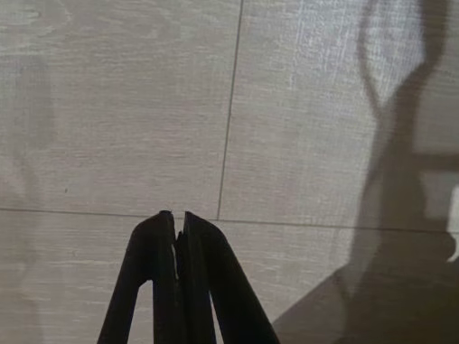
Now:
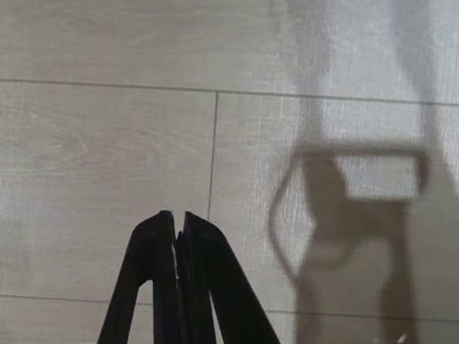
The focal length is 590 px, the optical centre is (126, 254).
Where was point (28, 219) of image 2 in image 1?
out of view
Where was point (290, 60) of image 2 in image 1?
out of view
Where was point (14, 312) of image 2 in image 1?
out of view
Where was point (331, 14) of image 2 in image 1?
out of view
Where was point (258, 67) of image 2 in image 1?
out of view
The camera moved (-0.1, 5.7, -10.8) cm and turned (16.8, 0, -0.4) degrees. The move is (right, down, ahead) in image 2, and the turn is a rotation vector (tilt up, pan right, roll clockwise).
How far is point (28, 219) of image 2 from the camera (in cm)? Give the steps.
Same point in image 1: out of view, so can't triangulate
Depth by eye ≈ 54.1 cm
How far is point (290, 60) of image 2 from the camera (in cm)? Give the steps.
Same point in image 1: out of view, so can't triangulate
Depth by eye ≈ 52.1 cm
